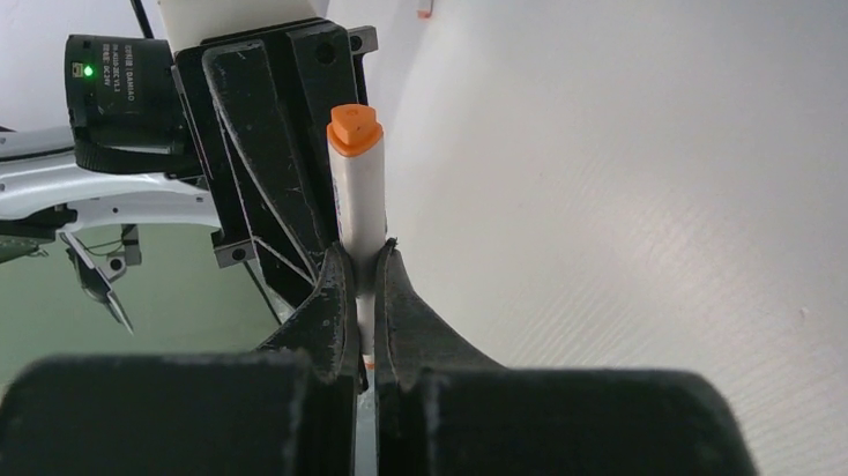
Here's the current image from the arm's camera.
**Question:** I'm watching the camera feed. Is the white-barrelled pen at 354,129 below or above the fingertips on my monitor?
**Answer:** above

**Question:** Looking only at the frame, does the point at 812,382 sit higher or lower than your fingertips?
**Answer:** lower

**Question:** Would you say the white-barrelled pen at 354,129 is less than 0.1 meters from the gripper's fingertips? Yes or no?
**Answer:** yes

